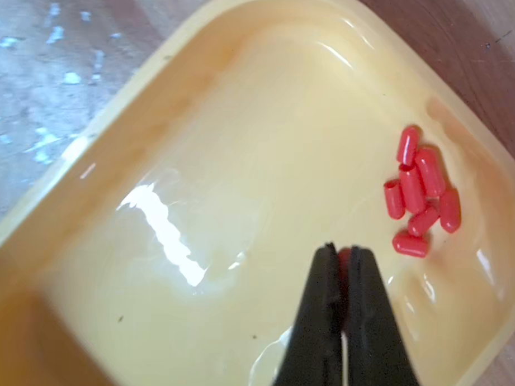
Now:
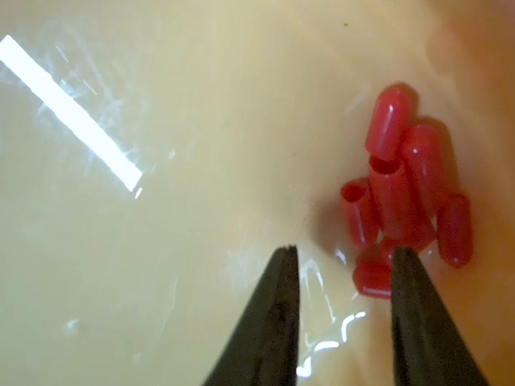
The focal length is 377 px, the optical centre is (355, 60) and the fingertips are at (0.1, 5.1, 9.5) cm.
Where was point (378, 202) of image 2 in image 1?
[405, 194]
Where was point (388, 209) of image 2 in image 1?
[411, 197]
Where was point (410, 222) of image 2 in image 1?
[423, 205]
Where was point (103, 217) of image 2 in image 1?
[272, 189]
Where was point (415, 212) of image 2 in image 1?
[425, 200]
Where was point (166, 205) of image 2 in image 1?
[301, 189]
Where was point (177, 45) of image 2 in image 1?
[308, 109]
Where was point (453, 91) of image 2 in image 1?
[441, 128]
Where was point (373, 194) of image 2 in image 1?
[402, 188]
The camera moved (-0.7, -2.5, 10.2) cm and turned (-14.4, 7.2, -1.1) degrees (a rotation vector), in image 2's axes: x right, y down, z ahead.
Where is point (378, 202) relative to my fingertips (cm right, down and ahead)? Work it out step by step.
Same point in image 1: (405, 194)
Lens distortion: small
Without the rotation = (405, 194) rotated by (14.4, -7.2, 1.1) degrees = (354, 94)
Parallax in y = 94 − 202 = -108 px
Pixels from centre = 94 − 60 = 34 px
Depth = (focal length × move down − pixels from centre × move ahead) ÷ parallax = (377 × (-2.5) − 34 × 10.2) ÷ (-108) = (-942.5 − 346.8) ÷ (-108) = -1289.3 ÷ (-108) = 11.9 cm
Right of the camera ≈ 0.7 cm
Down from the camera ≈ 4.2 cm
From the fingertips = (right, down, depth) − fingertips = (0.7, 4.2, 11.9) − (0.1, 5.1, 9.5) = (0.6, -0.9, 2.4) cm
Between the fingers? no
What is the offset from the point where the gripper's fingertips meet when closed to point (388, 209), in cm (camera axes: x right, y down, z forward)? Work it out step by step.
Same point in image 1: (411, 197)
Lens distortion: small
Without the rotation = (411, 197) rotated by (14.4, -7.2, 1.1) degrees = (360, 96)
Parallax in y = 96 − 209 = -113 px
Pixels from centre = 96 − 60 = 36 px
Depth = (focal length × move down − pixels from centre × move ahead) ÷ parallax = (377 × (-2.5) − 36 × 10.2) ÷ (-113) = (-942.5 − 367.2) ÷ (-113) = -1309.7 ÷ (-113) = 11.6 cm
Right of the camera ≈ 1.0 cm
Down from the camera ≈ 4.3 cm
From the fingertips = (right, down, depth) − fingertips = (1.0, 4.3, 11.6) − (0.1, 5.1, 9.5) = (0.9, -0.8, 2.1) cm
Between the fingers? no
